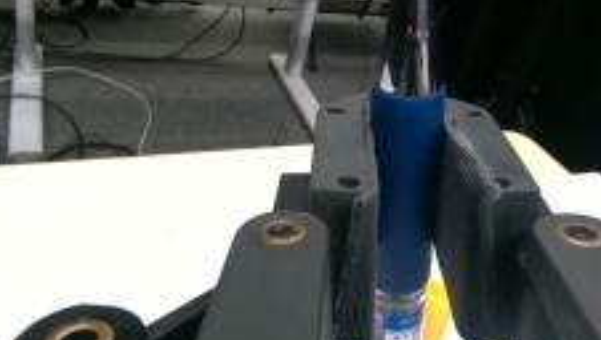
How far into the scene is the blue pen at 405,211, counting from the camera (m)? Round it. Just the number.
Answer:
0.1
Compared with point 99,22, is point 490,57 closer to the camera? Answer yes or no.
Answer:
yes
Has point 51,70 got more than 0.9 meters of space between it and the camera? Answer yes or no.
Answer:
yes
